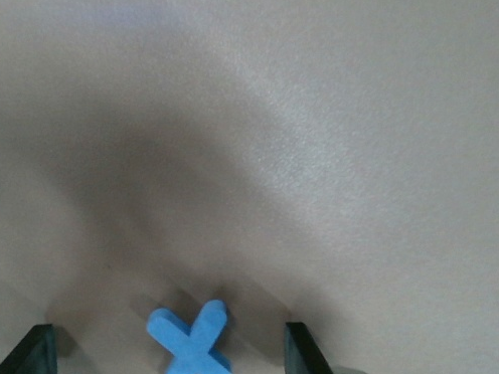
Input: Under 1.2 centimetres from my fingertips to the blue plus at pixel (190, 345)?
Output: No
